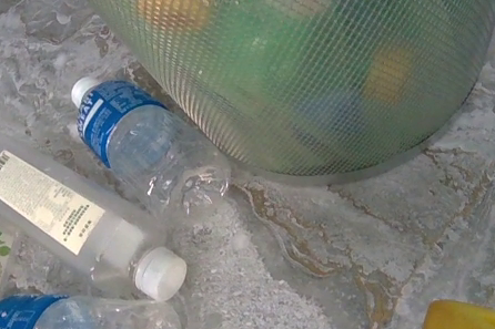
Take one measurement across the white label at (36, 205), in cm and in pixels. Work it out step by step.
Actual size ≈ 3.2 cm
Opposite edges: (28, 219), (53, 180)
Apparent size = √((53 - 28)² + (219 - 180)²) = 46 px
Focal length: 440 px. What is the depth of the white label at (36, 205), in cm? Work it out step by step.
Distance from the camera = focal length × actual size / apparent size = 440 × 3.2 / 46 = 30.6 cm
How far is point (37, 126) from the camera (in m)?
0.433
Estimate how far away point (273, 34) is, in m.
0.163
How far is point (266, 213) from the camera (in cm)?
29.8
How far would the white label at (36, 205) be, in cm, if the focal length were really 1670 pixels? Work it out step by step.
Distance from the camera = focal length × actual size / apparent size = 1670 × 3.2 / 46 = 116.2 cm
